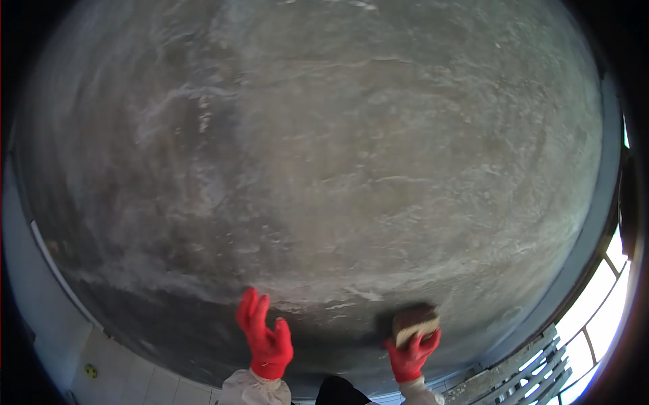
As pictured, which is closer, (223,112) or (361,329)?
(223,112)

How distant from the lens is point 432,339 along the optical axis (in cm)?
34.8

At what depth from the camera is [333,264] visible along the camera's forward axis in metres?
0.29

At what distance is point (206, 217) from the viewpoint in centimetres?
24.9

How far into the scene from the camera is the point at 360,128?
0.20 meters

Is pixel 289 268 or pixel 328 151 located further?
pixel 289 268

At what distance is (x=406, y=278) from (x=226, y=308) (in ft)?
1.14

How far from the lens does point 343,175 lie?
0.23 m

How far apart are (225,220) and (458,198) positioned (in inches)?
12.51

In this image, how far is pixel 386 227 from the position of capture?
0.26m

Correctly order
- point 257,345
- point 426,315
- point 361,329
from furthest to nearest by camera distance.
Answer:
point 361,329 > point 426,315 > point 257,345

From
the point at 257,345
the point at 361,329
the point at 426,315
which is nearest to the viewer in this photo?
the point at 257,345

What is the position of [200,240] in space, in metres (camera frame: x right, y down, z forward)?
(-0.177, 0.047, 0.271)

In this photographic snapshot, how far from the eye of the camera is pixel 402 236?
269 millimetres

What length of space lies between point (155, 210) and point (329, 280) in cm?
29.2

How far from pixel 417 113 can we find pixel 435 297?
1.150ft

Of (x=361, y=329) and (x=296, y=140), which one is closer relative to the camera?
(x=296, y=140)

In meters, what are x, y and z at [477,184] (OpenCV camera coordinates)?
(0.222, -0.034, 0.228)

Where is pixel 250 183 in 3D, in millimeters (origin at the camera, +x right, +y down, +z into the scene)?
(-78, -29, 228)

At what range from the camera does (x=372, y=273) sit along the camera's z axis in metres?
0.30

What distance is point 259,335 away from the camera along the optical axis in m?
0.26

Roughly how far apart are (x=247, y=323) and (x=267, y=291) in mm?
68

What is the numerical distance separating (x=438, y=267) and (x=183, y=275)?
458 mm
